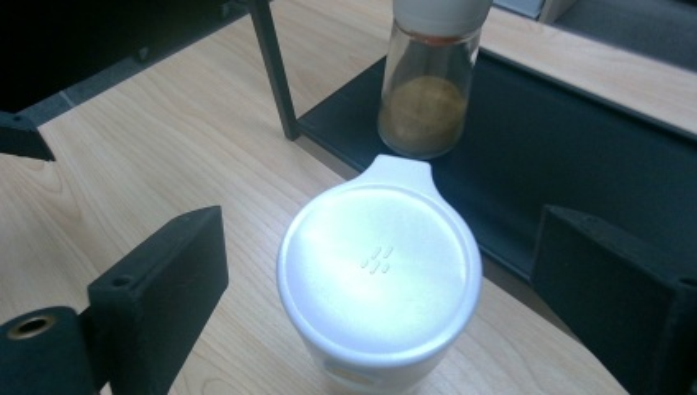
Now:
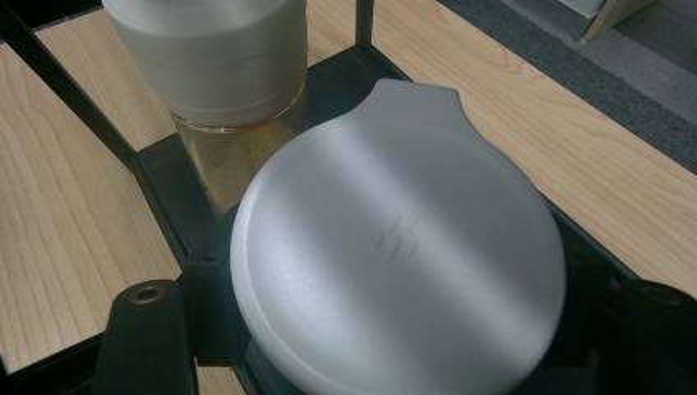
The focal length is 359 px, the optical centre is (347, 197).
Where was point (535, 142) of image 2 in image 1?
[573, 72]
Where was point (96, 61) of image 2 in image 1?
[215, 74]
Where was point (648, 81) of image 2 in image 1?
hidden
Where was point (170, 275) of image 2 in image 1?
hidden
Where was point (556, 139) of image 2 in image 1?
[587, 68]
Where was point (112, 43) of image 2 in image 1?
[221, 60]
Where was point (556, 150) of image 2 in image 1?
[590, 75]
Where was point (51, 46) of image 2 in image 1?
[173, 70]
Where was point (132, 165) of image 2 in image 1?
[298, 129]
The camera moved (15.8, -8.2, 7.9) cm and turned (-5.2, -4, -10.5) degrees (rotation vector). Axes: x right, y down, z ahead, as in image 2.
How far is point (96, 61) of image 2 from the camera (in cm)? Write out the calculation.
In image 1: (215, 74)
Lens distortion: small
Without the rotation = (215, 74) rotated by (5.2, 4, 10.5) degrees = (266, 19)
Disparity in x = 266 - 96 = 170 px
Pixels from centre = 266 - 347 = -81 px
Depth = (focal length * move right - pixels from centre * move ahead) / disparity = (359 * 15.8 - (-81) * 7.9) / 170 = (5672.2 - (-639.9)) / 170 = 6312.1 / 170 = 37.1 cm
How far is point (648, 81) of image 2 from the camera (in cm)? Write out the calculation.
In image 1: hidden, so can't triangulate
Estimated depth: about 126.4 cm
